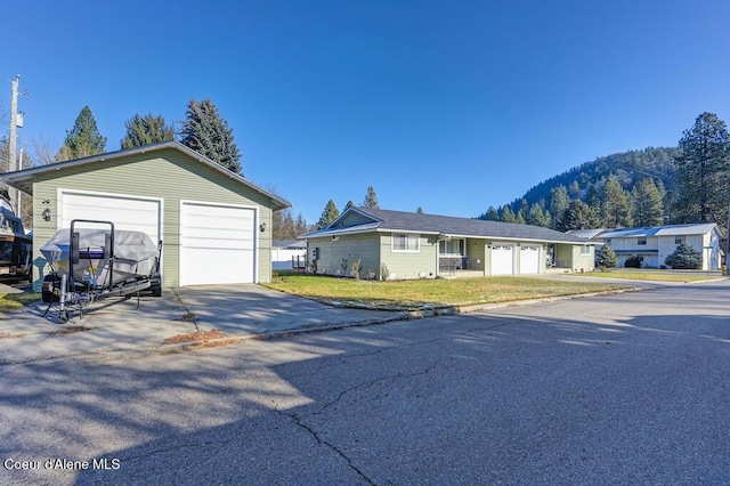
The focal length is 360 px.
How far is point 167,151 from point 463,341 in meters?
12.2

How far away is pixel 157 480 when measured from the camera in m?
2.28

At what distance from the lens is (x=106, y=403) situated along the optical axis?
3486 mm

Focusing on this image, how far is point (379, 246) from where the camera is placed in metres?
18.2

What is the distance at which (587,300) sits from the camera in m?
11.5

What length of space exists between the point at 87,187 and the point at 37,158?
2446cm

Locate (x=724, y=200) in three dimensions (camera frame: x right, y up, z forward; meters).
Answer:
(46.38, 5.51, 46.22)

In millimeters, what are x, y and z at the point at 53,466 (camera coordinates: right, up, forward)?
(-2151, -1538, 2473)

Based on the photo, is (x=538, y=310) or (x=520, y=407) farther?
(x=538, y=310)

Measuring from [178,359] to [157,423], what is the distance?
2.03 meters

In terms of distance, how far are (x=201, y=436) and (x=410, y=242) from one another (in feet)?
55.7

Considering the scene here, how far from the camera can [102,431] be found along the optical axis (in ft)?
9.62

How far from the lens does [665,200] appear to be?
67.9 meters

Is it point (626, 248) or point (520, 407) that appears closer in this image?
point (520, 407)

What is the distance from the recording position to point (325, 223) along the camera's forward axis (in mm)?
58625

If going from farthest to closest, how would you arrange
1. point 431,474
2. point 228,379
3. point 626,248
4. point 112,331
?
1. point 626,248
2. point 112,331
3. point 228,379
4. point 431,474

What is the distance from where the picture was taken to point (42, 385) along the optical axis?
3965 mm

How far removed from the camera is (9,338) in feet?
18.7

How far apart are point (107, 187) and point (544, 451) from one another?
45.8 feet

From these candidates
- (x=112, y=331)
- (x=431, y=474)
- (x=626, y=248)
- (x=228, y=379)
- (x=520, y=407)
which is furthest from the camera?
(x=626, y=248)

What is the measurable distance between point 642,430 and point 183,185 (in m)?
14.0

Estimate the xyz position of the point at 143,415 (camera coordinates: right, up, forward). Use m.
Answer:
(-1.99, -1.55, 3.21)

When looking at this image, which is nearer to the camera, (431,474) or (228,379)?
(431,474)
